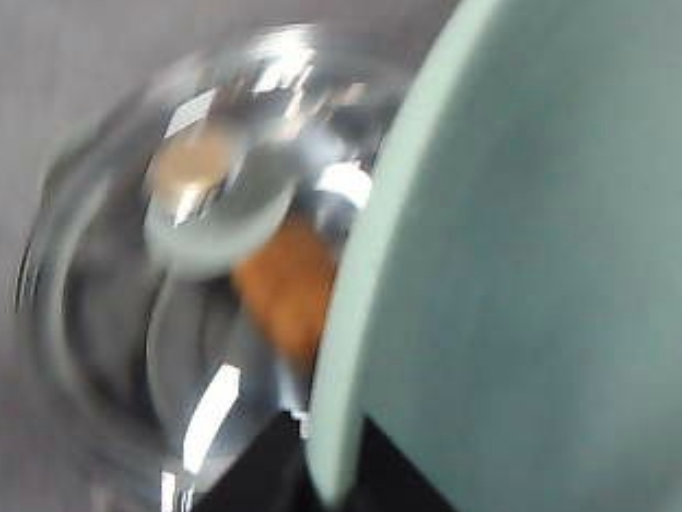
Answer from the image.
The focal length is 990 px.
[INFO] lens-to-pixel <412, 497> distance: 4.0 in.
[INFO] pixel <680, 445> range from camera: 7.2 in.
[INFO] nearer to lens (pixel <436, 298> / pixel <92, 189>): Pixel <436, 298>.
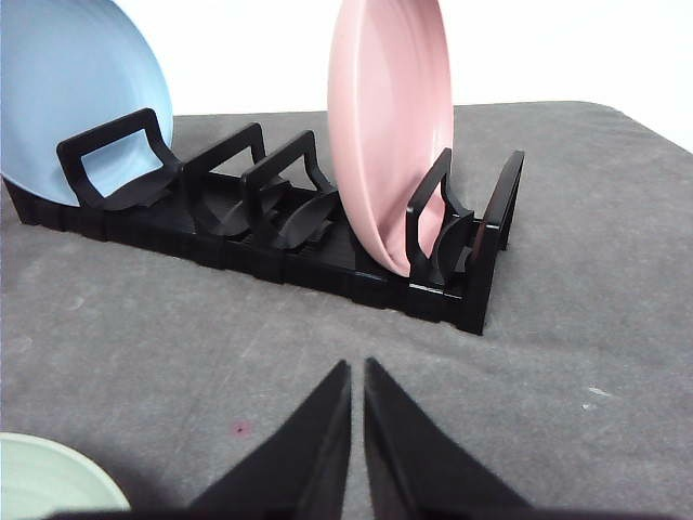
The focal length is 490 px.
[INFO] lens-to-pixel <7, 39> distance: 15.0 in.
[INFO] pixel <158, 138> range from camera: 18.2 in.
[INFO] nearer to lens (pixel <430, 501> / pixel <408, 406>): Pixel <430, 501>.
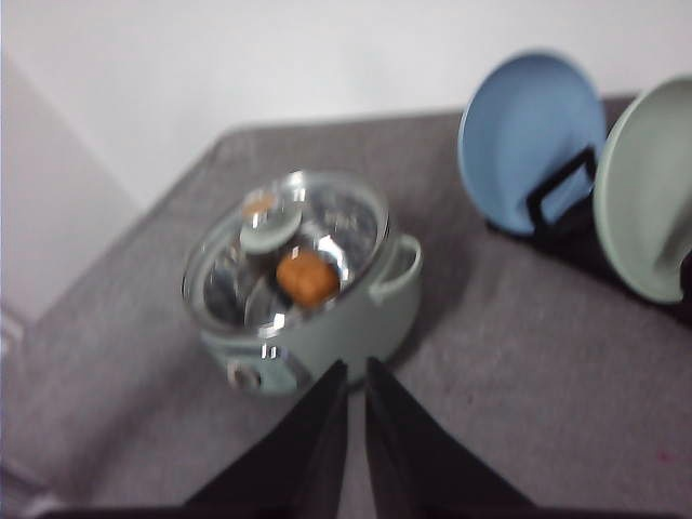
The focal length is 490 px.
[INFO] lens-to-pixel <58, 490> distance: 22.8 in.
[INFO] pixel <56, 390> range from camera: 27.9 in.
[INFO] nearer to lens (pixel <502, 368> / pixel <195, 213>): Pixel <502, 368>.
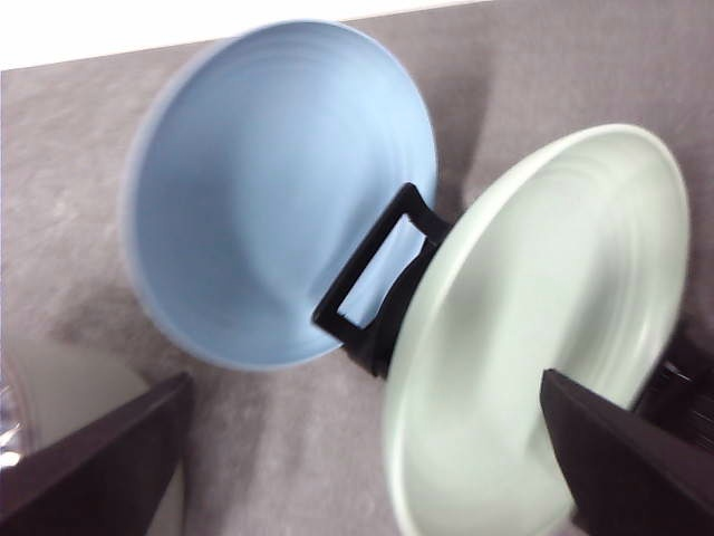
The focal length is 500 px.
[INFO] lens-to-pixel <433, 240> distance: 13.6 in.
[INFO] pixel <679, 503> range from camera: 2.9 in.
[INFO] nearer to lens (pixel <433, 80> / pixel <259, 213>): Pixel <259, 213>.
